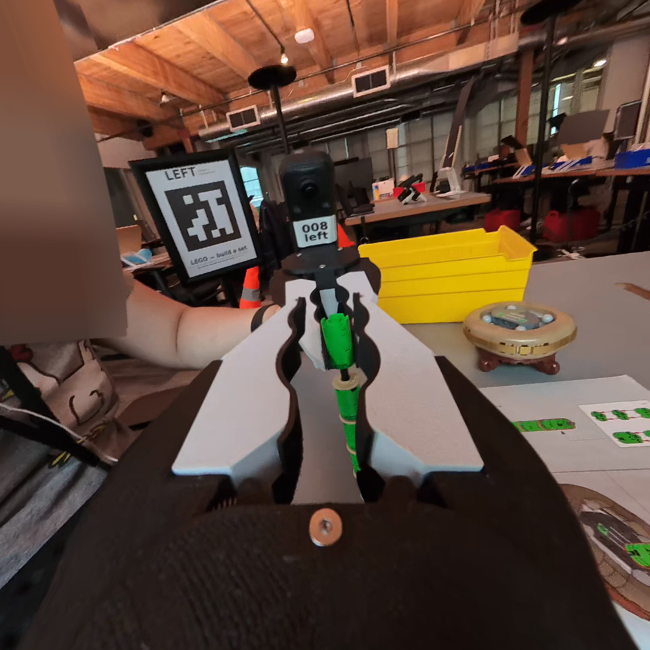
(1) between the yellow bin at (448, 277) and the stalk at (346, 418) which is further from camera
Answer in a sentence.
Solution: That would be the yellow bin.
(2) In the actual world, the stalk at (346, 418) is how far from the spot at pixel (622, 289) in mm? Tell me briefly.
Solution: Roughly 519 mm in a straight line.
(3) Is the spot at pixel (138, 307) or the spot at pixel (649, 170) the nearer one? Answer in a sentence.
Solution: That's the spot at pixel (138, 307).
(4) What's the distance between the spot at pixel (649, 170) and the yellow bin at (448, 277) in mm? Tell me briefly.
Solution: roughly 2418 mm
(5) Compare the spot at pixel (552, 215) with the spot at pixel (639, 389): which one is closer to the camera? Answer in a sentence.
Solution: The nearer one is the spot at pixel (639, 389).
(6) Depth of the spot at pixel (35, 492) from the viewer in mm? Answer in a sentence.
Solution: The spot at pixel (35, 492) sits about 246 mm away.
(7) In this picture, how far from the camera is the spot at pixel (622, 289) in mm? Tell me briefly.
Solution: Maybe 432 mm.
